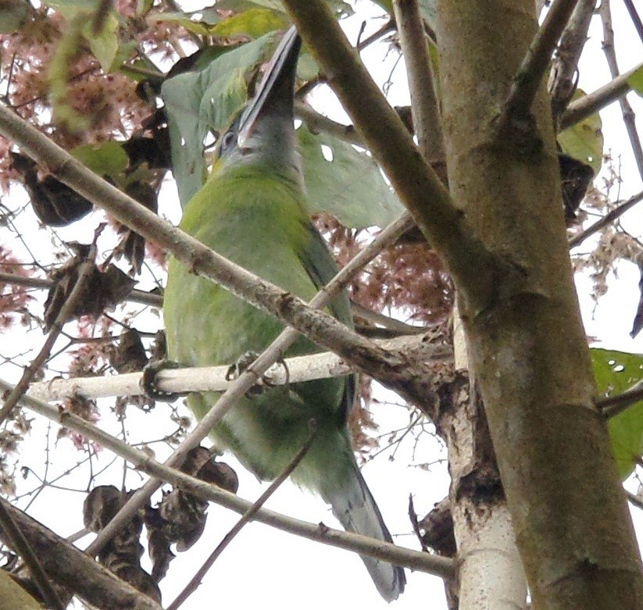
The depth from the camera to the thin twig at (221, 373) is 24.9 inches.
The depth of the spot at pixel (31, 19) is 27.1 inches.
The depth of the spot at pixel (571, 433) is 16.1 inches.
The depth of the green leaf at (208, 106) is 28.3 inches.
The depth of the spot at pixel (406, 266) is 30.0 inches.
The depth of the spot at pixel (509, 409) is 16.4 inches.
